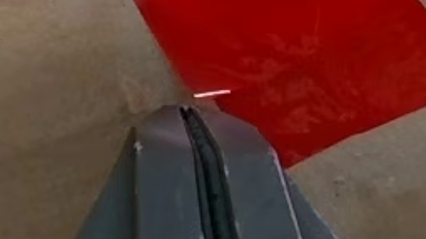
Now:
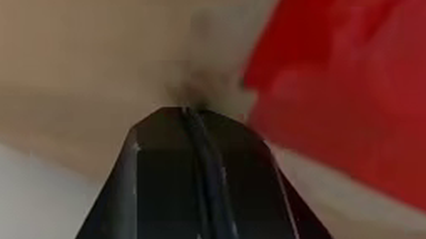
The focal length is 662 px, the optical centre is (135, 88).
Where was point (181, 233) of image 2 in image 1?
on the gripper
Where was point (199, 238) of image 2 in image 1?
on the gripper
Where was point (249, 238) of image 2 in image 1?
on the gripper
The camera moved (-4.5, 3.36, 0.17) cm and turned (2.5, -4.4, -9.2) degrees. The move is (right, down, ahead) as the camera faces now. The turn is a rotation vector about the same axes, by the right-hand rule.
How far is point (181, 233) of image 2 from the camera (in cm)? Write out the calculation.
In image 1: it moves with the camera, so can't triangulate
Depth ~ 6.4 cm
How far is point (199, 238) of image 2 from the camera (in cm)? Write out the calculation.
In image 1: it moves with the camera, so can't triangulate
Depth ~ 6.4 cm
